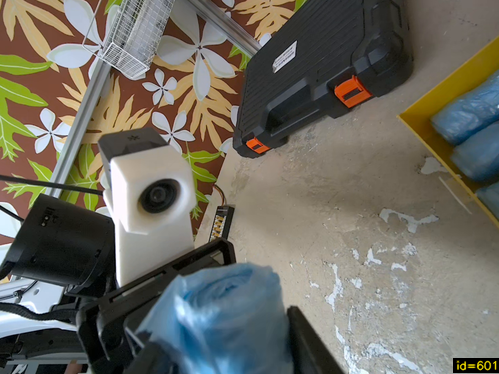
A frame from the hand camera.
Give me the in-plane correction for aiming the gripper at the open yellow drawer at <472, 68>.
23.9 centimetres right, then 8.7 centimetres up
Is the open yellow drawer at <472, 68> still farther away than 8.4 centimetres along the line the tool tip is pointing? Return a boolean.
true
